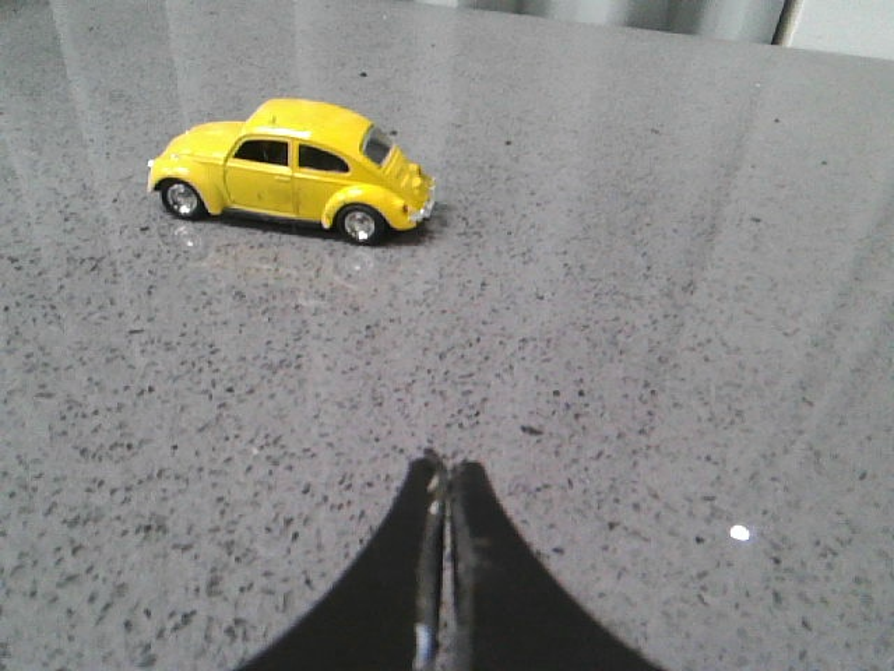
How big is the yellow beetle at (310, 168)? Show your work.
Physical span ~ 10.2 cm
Endpoints: (166, 147), (433, 186)
Apparent span = sqrt((433 - 166)**2 + (186 - 147)**2) = 270 px
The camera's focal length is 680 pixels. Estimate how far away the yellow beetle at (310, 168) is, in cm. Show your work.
Distance from the camera = focal length * physical span / apparent span = 680 * 10.2 / 270 = 25.7 cm
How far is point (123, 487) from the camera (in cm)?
16.5
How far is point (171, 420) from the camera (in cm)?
18.4
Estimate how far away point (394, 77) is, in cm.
42.6
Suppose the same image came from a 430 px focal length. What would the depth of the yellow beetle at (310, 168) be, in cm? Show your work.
Distance from the camera = focal length * physical span / apparent span = 430 * 10.2 / 270 = 16.2 cm
